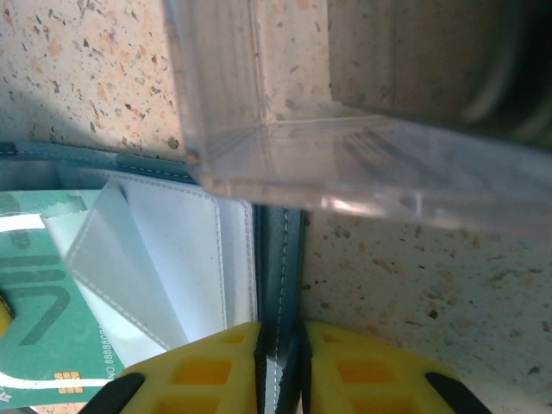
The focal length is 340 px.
[request] What's the distance from my viewpoint to the spot at (142, 303)? A rough figure will do. Reply in plain English.
[reply] About 104mm from the camera.
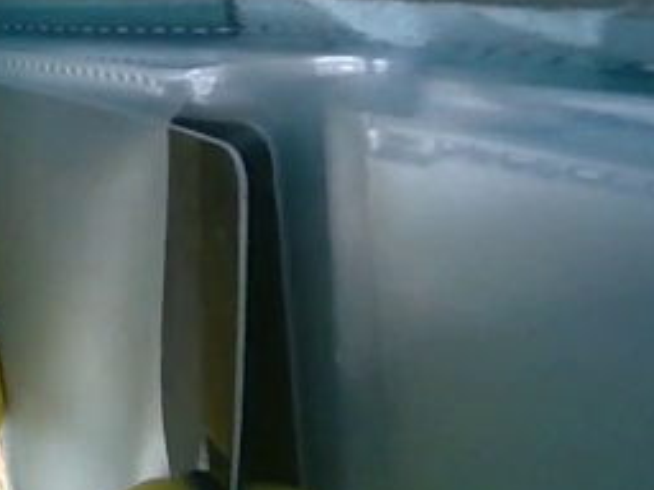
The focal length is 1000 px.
[request] What's the distance from my viewpoint to the spot at (514, 292)? A rough figure will do. Reply in plain English.
[reply] About 72mm from the camera.
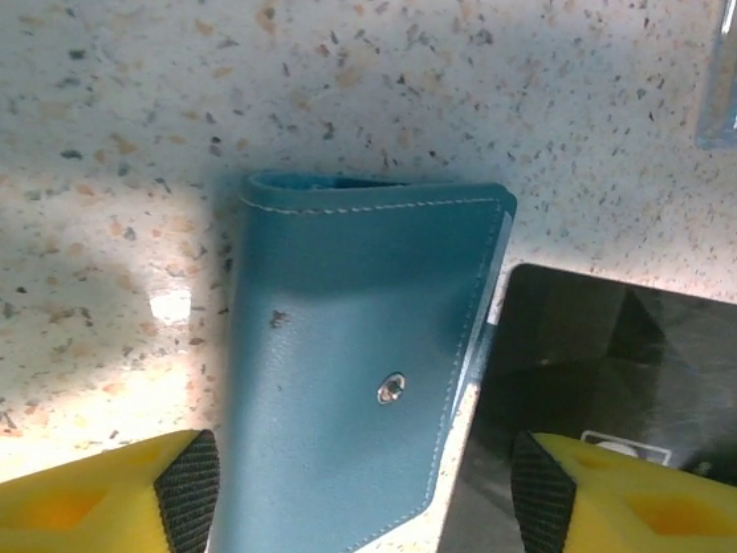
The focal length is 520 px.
[request] What's the distance from my viewpoint to the spot at (420, 442)? A rough figure will do. Reply in plain English.
[reply] About 148mm from the camera.
